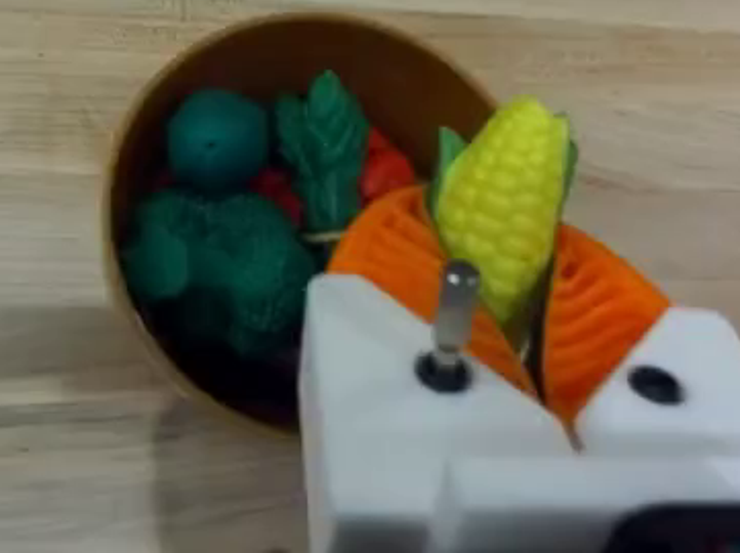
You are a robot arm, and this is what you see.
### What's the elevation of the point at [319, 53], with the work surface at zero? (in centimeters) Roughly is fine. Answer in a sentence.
Its height is 8 centimeters.

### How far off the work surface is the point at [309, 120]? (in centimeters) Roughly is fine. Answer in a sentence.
Its height is 9 centimeters.

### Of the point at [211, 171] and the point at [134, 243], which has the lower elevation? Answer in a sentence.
It's the point at [134, 243].

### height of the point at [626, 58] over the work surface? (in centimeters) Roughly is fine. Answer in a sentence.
It's 0 centimeters up.

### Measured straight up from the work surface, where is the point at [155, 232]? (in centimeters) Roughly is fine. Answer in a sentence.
Its height is 9 centimeters.

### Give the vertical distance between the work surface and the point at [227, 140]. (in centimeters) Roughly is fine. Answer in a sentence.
It's 11 centimeters up.

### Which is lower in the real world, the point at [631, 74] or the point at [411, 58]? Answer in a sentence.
It's the point at [631, 74].

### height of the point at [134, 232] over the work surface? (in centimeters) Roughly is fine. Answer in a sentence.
Its height is 8 centimeters.

